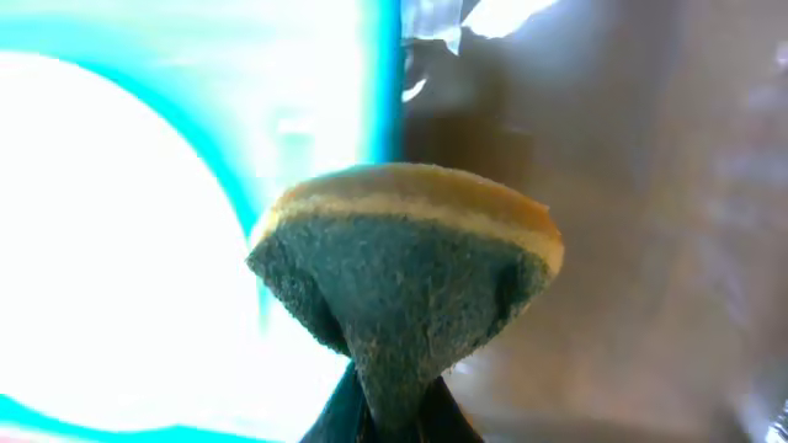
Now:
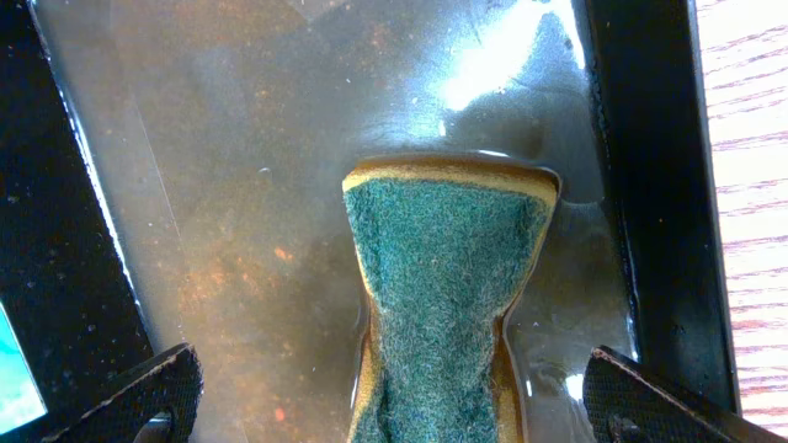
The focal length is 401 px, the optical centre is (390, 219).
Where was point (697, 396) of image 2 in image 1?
on the gripper
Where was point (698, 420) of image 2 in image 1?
on the gripper
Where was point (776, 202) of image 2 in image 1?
out of view
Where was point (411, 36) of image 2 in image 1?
out of view
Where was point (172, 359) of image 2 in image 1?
on the gripper
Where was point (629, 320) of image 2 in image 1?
out of view
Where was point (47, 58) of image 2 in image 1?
out of view
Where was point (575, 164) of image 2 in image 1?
out of view
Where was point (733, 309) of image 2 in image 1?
out of view
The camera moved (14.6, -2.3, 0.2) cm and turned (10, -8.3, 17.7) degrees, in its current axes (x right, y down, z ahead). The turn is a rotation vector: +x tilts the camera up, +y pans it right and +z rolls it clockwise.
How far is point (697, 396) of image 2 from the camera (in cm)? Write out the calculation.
Same point in image 1: it moves with the camera, so can't triangulate
Depth by eye ≈ 6.8 cm
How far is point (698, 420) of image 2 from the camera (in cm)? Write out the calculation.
Same point in image 1: it moves with the camera, so can't triangulate
Depth by eye ≈ 6.1 cm
